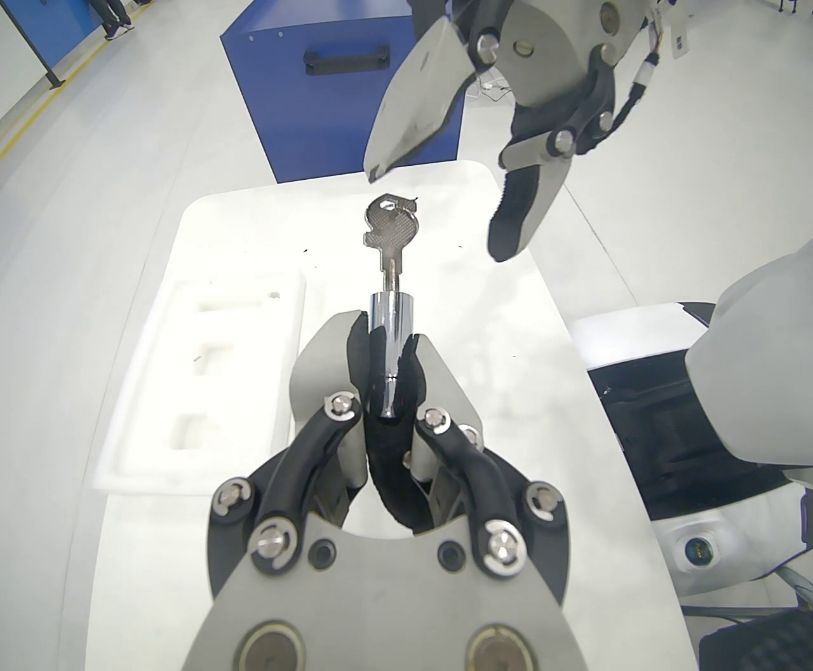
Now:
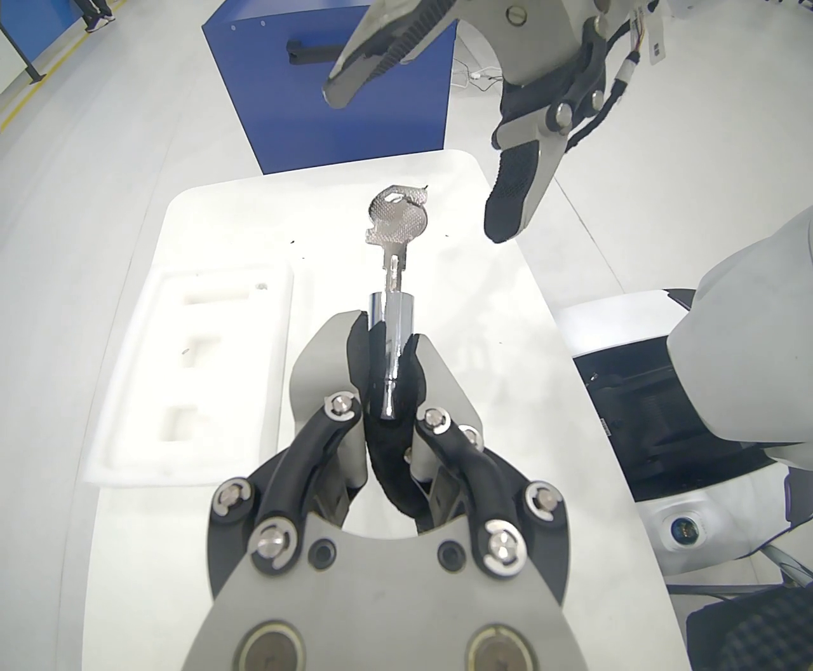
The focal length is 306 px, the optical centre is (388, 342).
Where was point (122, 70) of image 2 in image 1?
[140, 77]
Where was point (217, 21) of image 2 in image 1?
[235, 31]
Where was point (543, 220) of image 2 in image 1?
[554, 229]
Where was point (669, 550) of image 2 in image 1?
[682, 571]
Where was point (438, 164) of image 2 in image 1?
[450, 174]
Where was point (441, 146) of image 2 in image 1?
[454, 157]
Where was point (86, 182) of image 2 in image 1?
[103, 186]
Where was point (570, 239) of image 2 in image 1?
[582, 250]
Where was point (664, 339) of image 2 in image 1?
[681, 354]
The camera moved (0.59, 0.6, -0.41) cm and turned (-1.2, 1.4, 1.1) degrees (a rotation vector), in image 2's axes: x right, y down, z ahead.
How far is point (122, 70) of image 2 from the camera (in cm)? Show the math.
Match in image 1: (140, 77)
Lens distortion: too large to triangulate
Depth by eye: about 231.4 cm
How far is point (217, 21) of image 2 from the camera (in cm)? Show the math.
Match in image 1: (235, 31)
Lens distortion: too large to triangulate
Depth by eye: about 44.3 cm
